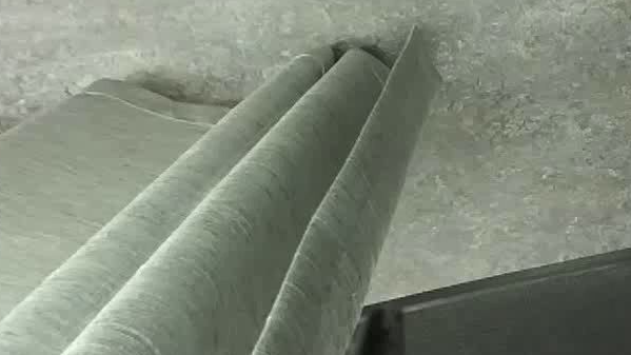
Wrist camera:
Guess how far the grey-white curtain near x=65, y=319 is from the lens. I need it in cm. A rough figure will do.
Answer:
48 cm
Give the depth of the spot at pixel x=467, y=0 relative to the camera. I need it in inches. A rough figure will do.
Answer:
52 in
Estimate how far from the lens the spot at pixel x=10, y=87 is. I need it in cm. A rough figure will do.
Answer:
154 cm
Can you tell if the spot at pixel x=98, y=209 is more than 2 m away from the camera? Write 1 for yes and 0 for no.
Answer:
0
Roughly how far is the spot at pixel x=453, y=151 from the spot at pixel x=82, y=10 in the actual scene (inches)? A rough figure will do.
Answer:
27 in
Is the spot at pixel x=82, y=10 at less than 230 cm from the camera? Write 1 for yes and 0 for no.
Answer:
1
